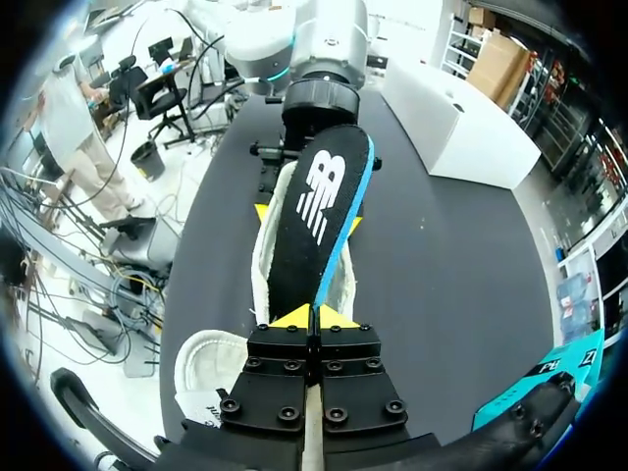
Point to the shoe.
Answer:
[268,257]

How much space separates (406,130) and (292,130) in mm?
338

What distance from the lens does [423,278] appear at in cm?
23.8

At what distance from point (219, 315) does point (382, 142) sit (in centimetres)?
40.4

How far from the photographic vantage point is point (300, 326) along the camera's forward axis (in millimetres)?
89

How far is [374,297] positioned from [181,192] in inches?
60.37

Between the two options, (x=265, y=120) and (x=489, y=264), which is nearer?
(x=489, y=264)

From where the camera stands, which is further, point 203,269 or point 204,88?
point 204,88

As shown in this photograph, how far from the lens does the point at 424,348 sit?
0.629 ft

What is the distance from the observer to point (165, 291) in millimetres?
777

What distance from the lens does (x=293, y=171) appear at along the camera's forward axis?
146 millimetres

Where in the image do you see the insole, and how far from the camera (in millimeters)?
(314,215), 121 millimeters

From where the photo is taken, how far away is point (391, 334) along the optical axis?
20.3 centimetres

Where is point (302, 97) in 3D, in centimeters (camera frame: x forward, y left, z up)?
(13.8, 1.0, 10.4)

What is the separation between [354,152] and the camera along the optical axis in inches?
4.23

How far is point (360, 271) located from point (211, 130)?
1920mm

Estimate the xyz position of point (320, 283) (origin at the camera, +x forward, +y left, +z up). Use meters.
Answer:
(0.109, -0.003, -0.028)

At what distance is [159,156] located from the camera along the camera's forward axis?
1.30m

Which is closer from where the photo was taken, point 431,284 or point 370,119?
point 431,284
